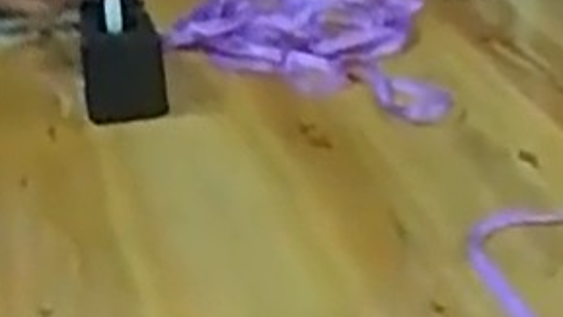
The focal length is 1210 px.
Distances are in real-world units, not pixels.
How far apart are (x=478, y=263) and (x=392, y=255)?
0.184ft

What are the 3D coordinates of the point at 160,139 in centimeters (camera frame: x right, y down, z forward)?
(-9.0, -1.4, 91.2)

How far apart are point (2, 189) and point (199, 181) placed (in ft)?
0.470

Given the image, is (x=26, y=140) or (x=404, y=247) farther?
(x=26, y=140)

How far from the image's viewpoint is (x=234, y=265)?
75.9 centimetres

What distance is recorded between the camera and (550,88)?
0.997 meters

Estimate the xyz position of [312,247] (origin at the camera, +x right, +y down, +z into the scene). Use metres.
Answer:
(0.020, 0.058, 0.778)

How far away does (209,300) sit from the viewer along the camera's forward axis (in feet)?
2.381

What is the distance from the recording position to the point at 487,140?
90.4 cm

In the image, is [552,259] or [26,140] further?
[26,140]

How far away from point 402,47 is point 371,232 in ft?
1.134

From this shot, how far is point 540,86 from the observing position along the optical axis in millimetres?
1008

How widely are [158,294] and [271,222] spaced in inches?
4.29

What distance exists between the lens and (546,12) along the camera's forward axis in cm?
114.3

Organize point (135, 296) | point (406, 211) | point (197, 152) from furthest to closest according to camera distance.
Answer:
point (197, 152), point (406, 211), point (135, 296)

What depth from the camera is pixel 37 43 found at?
109.5cm

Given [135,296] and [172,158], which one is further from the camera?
[172,158]

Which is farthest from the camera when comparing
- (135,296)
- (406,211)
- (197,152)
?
(197,152)

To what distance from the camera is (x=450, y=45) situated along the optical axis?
1.088 meters

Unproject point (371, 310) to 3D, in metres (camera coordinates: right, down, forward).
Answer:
(0.052, 0.089, 0.701)

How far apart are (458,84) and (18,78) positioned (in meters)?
0.371

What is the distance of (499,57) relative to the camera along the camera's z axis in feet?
3.516

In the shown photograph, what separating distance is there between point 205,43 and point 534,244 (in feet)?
1.328
